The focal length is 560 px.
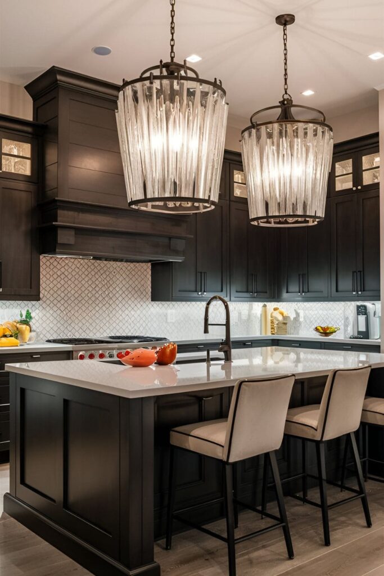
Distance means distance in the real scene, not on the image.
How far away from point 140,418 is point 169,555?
816mm

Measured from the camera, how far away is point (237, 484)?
3.32m

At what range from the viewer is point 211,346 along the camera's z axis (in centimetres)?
589

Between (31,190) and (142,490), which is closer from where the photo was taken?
(142,490)

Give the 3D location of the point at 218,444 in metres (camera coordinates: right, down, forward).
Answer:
(0.12, 0.73, 2.60)

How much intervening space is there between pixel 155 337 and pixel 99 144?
198cm

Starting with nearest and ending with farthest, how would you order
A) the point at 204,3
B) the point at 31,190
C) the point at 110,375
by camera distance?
the point at 110,375 → the point at 204,3 → the point at 31,190

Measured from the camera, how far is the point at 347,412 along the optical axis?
121 inches

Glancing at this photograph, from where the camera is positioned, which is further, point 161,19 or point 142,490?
point 161,19

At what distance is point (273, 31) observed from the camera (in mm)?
4305

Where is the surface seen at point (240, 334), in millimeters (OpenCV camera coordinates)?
(585, 561, 6750)

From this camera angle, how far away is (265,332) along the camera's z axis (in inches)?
271

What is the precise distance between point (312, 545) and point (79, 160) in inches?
143

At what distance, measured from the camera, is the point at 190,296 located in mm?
5984

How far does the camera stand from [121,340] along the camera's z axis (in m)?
5.20

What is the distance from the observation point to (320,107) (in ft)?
19.9

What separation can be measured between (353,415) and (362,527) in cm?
63

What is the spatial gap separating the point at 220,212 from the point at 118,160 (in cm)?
153

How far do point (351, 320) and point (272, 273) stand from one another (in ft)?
3.63

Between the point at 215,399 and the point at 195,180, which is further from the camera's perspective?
the point at 215,399

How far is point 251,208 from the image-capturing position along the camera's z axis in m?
3.07

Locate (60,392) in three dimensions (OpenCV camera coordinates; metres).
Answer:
(-0.68, 0.54, 2.89)

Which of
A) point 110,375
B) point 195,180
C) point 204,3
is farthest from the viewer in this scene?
point 204,3
